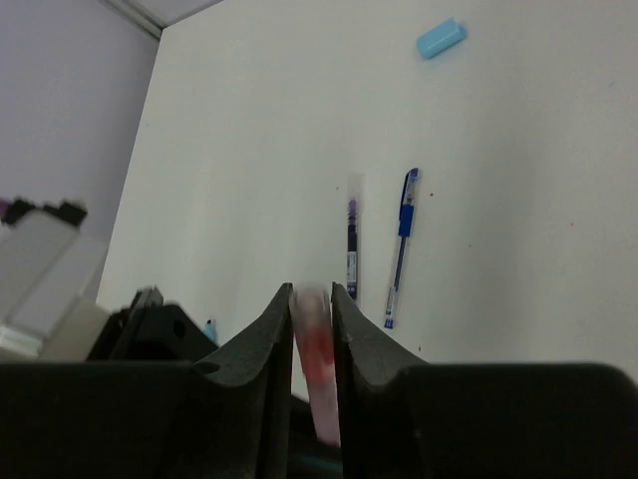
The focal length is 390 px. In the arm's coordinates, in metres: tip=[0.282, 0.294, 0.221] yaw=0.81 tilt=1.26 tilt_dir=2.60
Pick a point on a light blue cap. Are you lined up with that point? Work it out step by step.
Light blue cap: at (449, 34)
Spot straight below the gripper: (459, 334)
Gap right in the picture ≈ 0.032 m (measured in the arm's xy plane; from this camera angle, the point appears left of the landing spot)
Gap up in the picture ≈ 0.274 m
Picture right, in the arm's axes = (cos(yaw), sin(yaw)) = (cos(0.81), sin(0.81)) = (0.689, 0.724)
Picture up, in the arm's axes = (-sin(yaw), cos(yaw)) = (-0.724, 0.689)
Move = gap right × picture right + gap up × picture up = 0.032 × (0.689, 0.724) + 0.274 × (-0.724, 0.689) = (-0.176, 0.212) m
Goal = tip + move = (0.282, 0.294) + (-0.176, 0.212) = (0.106, 0.506) m
Distance to move = √((-0.176)² + 0.212²) = 0.276 m
Lined up (within 0.02 m)? 0.276 ≥ 0.02, so no
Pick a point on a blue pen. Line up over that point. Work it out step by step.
Blue pen: at (409, 197)
Spot straight below the gripper: (459, 334)
Gap right in the picture ≈ -0.027 m
Gap up in the picture ≈ 0.125 m
Picture right, in the arm's axes = (cos(yaw), sin(yaw)) = (cos(0.81), sin(0.81)) = (0.689, 0.724)
Picture up, in the arm's axes = (-sin(yaw), cos(yaw)) = (-0.724, 0.689)
Move = gap right × picture right + gap up × picture up = -0.027 × (0.689, 0.724) + 0.125 × (-0.724, 0.689) = (-0.109, 0.067) m
Goal = tip + move = (0.282, 0.294) + (-0.109, 0.067) = (0.173, 0.361) m
Distance to move = √((-0.109)² + 0.067²) = 0.128 m
Lined up to begin with (within 0.02 m)? 0.128 ≥ 0.02, so no
